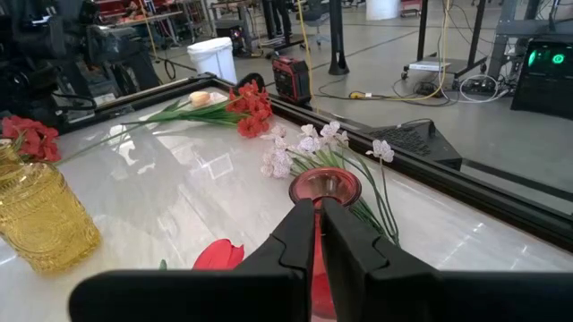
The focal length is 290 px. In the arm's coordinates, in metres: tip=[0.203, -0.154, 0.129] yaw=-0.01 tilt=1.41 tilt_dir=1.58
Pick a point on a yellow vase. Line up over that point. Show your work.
Yellow vase: at (48, 229)
Where the gripper would land: below the picture
Error right in the picture ≈ -0.245 m
Error up in the picture ≈ 0.111 m
Picture right, in the arm's axes = (cos(yaw), sin(yaw)) = (cos(-0.01), sin(-0.01)) = (1.000, -0.010)
Picture up, in the arm's axes = (-sin(yaw), cos(yaw)) = (0.010, 1.000)
Move = error right × picture right + error up × picture up = -0.245 × (1.000, -0.010) + 0.111 × (0.010, 1.000) = (-0.244, 0.113) m
Goal = tip + move = (0.203, -0.154) + (-0.244, 0.113) = (-0.041, -0.041) m
Distance to move = √((-0.244)² + 0.113²) = 0.269 m
Already lined up (within 0.02 m)? 0.269 ≥ 0.02, so no
